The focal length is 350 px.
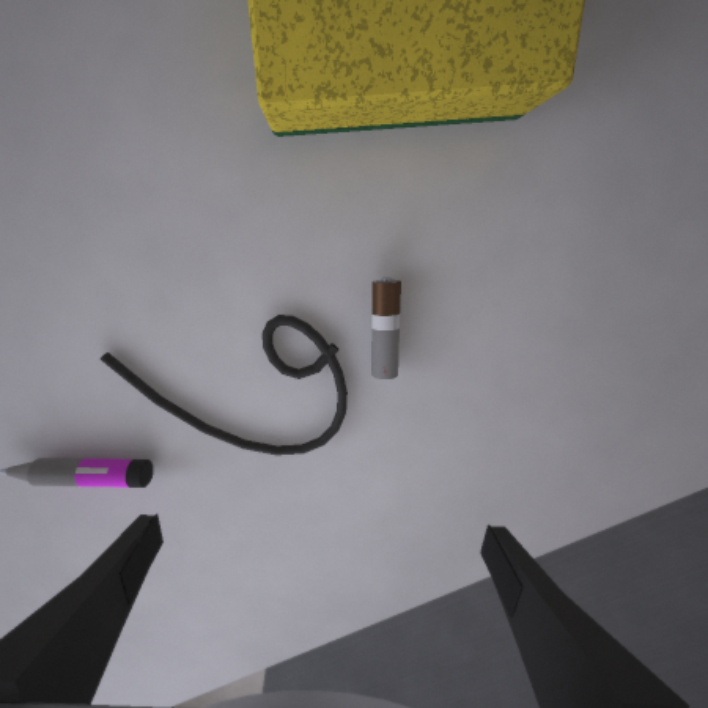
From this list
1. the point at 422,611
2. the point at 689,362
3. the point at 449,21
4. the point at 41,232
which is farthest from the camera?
the point at 422,611

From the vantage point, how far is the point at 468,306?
0.627 feet

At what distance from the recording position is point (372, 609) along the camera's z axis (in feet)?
0.836

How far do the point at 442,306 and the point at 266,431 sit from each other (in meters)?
0.124

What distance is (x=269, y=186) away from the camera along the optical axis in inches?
6.53

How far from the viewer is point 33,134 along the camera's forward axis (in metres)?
0.150

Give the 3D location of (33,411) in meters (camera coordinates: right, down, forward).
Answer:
(-0.190, 0.034, 0.188)

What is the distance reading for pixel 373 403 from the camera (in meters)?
0.204

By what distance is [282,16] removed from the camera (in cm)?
12.0

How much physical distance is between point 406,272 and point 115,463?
19.9 centimetres

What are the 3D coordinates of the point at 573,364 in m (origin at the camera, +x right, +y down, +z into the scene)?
(0.121, 0.007, 0.206)

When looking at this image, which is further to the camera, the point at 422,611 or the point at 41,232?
the point at 422,611

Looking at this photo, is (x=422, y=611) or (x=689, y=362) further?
(x=422, y=611)

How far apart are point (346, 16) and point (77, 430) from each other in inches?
9.39

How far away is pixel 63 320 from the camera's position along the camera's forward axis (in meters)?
0.174

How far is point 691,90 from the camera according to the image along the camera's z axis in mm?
171

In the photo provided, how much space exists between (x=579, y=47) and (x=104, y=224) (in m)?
0.225
